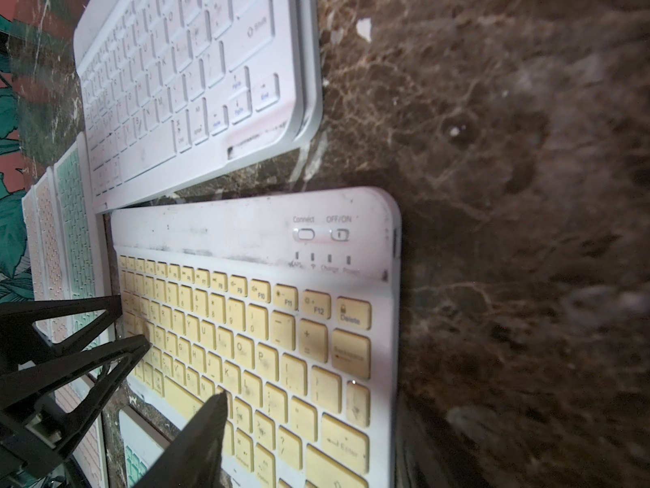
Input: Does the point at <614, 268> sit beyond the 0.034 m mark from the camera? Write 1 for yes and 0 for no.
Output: 1
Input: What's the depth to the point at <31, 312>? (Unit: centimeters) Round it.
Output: 19 cm
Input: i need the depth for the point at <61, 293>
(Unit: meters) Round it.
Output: 0.36 m
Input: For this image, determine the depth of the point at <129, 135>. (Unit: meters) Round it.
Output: 0.18 m
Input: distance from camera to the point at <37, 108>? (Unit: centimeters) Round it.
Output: 39 cm
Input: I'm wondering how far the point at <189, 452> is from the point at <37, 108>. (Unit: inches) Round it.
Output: 22 in
